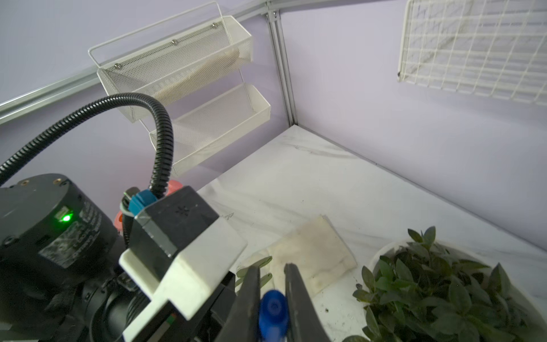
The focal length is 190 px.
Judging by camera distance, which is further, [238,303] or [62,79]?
[62,79]

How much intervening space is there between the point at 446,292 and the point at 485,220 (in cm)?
32.4

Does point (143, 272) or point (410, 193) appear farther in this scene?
point (410, 193)

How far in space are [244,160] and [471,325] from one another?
63.5 centimetres

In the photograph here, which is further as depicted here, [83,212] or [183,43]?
[183,43]

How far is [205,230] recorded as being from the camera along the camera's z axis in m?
0.090

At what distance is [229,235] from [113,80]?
534 mm

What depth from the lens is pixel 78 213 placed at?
12.3 cm

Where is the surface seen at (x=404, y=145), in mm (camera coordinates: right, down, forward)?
(324, -45, 460)

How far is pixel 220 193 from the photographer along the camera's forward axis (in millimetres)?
633

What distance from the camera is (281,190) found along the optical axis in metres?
0.572

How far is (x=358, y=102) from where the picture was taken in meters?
0.512

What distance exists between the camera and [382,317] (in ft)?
0.670

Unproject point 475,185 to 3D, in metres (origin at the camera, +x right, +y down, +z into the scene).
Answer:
(0.405, 0.037, 0.377)

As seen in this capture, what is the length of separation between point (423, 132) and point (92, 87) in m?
0.749

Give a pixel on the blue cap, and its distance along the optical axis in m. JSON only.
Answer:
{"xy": [272, 308], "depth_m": 0.071}

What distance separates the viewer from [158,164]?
11.0 cm

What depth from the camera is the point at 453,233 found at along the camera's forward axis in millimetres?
378
